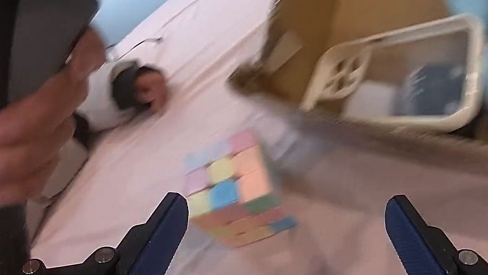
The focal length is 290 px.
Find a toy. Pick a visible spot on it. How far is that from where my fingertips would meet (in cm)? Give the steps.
Where the fingertips would meet: pixel (285, 198), depth: about 12.9 cm
Toy: pixel (234, 202), depth: about 14.7 cm
Ahead = object depth - fingertip depth = 14.7 - 12.9 = 1.8 cm
Right of the fingertips: about -2.7 cm
Down from the fingertips: about 0.8 cm
Straight-line distance = sqrt(ahead^2 + right^2 + down^2) = sqrt(1.8^2 + (-2.7)^2 + 0.8^2) = 3.3 cm
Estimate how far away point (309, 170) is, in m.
0.21
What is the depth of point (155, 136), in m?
0.30
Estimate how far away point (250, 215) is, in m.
0.16
